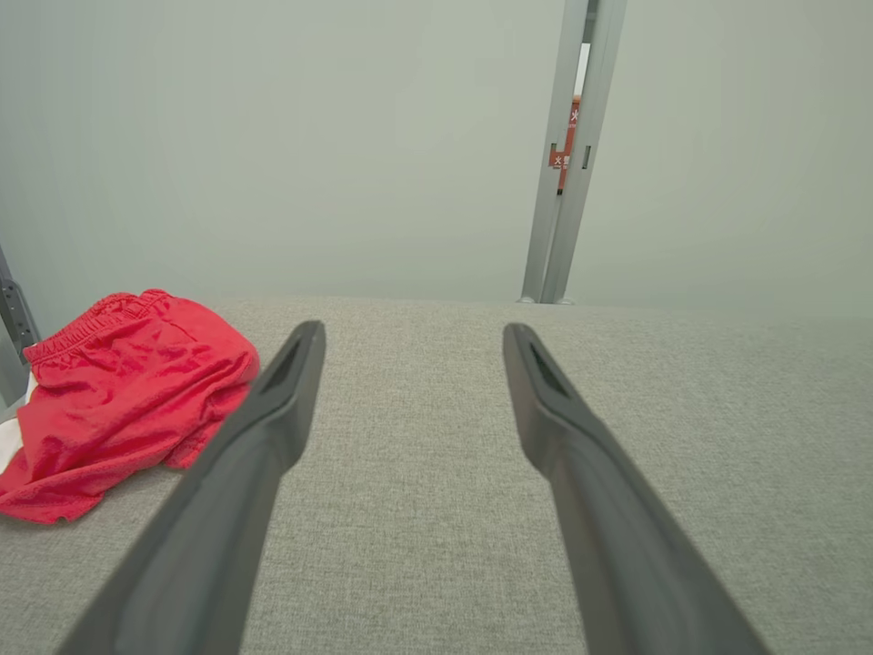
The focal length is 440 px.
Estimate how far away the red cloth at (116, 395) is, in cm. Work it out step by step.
Real span ≈ 19.6 cm
Edges: (19, 518), (192, 302)
Apparent span = sqrt((192 - 19)^2 + (518 - 302)^2) = 277 px
Distance from the camera = focal length * real span / apparent span = 440 * 19.6 / 277 = 31.1 cm
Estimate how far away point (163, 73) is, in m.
0.657
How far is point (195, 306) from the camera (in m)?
0.391
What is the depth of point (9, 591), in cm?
20.4
